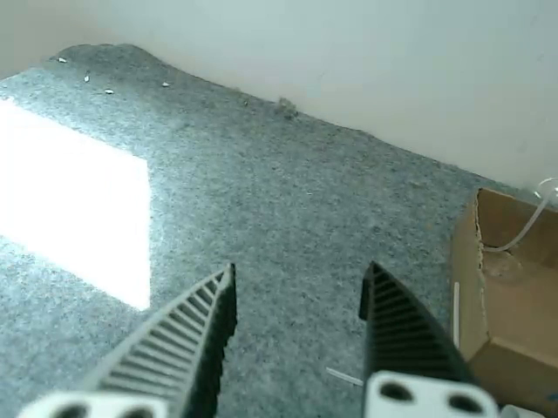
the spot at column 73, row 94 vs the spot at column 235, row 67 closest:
The spot at column 73, row 94
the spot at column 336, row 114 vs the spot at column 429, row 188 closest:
The spot at column 429, row 188
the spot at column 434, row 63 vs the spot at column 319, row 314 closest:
The spot at column 319, row 314
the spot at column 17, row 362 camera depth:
0.200 meters
